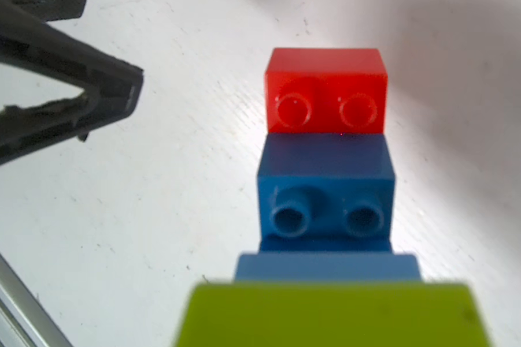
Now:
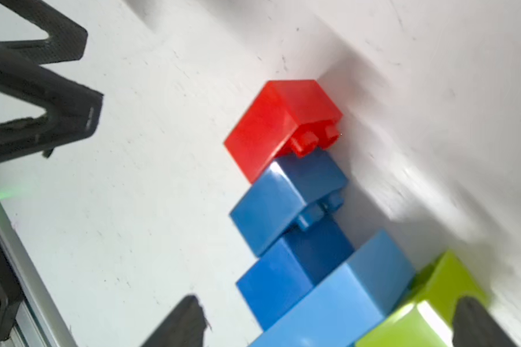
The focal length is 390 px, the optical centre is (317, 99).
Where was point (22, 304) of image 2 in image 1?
out of view
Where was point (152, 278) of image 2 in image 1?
[142, 243]
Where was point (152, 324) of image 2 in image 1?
[142, 288]
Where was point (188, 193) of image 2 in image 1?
[187, 157]
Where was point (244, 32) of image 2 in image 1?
out of view
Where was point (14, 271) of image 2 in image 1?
out of view
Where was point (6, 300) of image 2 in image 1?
out of view
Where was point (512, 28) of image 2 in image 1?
out of view
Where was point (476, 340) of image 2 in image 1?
on the gripper
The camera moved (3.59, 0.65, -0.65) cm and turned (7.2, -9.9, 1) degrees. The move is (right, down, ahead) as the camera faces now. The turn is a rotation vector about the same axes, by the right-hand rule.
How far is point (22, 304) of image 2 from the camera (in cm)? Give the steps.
Same point in image 1: out of view, so can't triangulate
Depth by eye ≈ 30.2 cm
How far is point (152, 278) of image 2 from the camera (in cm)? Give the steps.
Same point in image 1: (142, 243)
Lens distortion: small, but non-square pixels can throw off triangulation
Depth by eye ≈ 21.5 cm
